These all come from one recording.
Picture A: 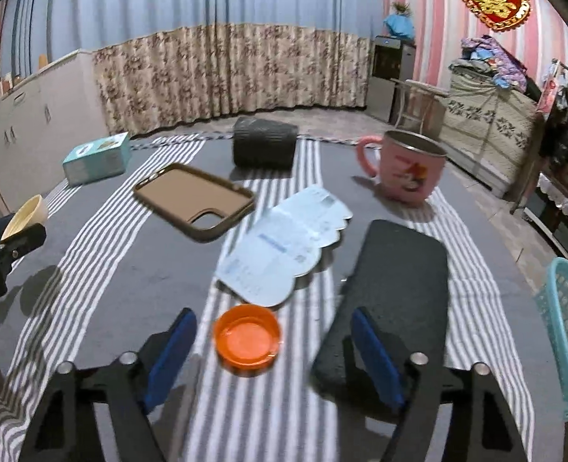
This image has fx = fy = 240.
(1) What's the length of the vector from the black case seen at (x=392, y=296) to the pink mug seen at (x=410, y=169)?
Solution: My estimate is 14.1 cm.
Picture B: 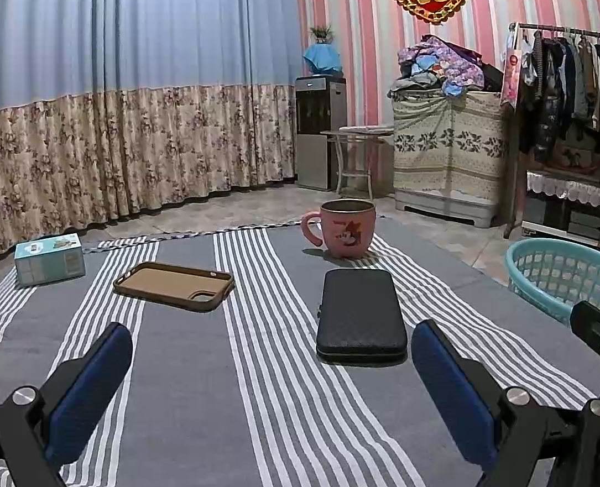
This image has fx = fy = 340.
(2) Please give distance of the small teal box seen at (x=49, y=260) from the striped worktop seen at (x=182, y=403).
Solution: Best guess: 31.8 cm.
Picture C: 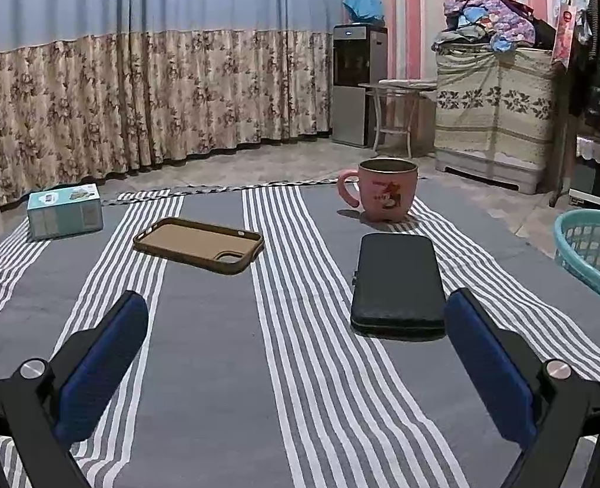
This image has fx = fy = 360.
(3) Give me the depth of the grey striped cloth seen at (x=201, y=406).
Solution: Estimated at 21.1 cm.
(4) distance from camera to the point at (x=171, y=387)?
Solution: I'd say 22.3 cm.
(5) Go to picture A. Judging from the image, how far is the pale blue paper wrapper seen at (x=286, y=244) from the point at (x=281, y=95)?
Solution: My estimate is 248.4 cm.
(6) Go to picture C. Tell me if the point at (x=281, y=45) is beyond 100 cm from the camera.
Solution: yes
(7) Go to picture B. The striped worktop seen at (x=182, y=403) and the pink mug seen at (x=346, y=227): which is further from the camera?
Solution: I think the pink mug.
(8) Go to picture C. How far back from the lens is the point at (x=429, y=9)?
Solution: I'd say 226.4 cm.
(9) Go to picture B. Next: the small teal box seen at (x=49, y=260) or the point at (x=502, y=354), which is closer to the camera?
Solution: The nearer one is the point at (x=502, y=354).
